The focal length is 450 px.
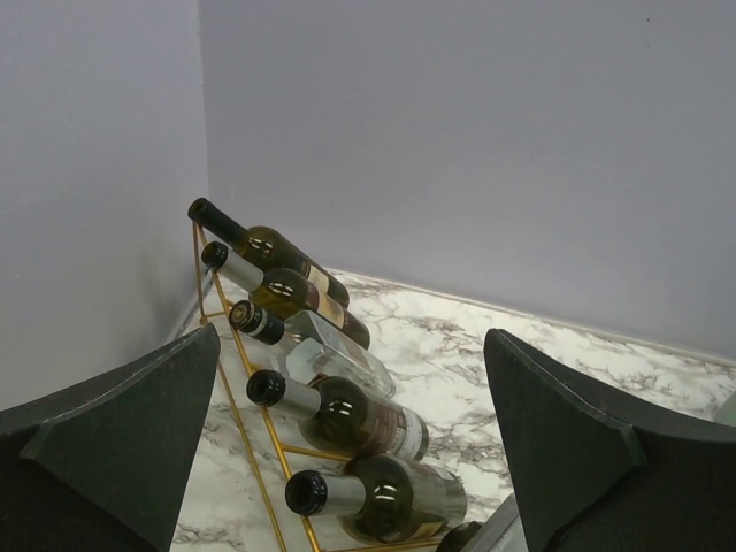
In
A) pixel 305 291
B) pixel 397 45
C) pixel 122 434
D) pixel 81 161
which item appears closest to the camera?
pixel 122 434

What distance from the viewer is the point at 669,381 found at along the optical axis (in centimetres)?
79.5

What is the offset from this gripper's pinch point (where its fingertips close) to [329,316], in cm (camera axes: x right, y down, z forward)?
(-4.7, 2.6, 42.5)

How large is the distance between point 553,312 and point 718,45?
0.474 m

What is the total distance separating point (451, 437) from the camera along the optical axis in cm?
62.4

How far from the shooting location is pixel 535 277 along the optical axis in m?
0.820

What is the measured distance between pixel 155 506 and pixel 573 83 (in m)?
0.681

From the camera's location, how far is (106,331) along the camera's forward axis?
1.755ft

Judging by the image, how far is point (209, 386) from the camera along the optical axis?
14.2cm

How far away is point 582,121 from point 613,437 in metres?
0.674

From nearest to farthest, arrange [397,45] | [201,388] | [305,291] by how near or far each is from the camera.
[201,388] < [305,291] < [397,45]

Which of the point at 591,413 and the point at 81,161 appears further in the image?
the point at 81,161

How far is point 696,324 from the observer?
2.763ft

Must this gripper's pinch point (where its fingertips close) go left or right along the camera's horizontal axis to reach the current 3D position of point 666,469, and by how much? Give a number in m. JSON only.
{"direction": "right", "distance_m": 0.046}

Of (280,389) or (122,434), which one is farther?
(280,389)

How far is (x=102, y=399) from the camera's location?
86 millimetres

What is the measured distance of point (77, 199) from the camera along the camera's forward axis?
0.437m

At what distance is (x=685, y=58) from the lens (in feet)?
1.885

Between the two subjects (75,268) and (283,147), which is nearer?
(75,268)

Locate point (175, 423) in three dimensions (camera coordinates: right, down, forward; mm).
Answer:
(-51, 37, 116)

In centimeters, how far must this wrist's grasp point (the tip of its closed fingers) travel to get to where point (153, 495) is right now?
7.0

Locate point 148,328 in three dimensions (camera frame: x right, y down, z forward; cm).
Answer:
(-32.3, 6.8, 65.0)

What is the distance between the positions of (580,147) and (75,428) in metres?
0.723

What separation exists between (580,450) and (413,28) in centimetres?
62.4

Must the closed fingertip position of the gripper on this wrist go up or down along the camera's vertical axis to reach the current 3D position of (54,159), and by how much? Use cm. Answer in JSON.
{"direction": "up", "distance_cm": 12.7}

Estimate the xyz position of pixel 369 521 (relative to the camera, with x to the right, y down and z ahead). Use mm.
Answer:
(-2, 191, 357)

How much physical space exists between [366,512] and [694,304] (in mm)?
762
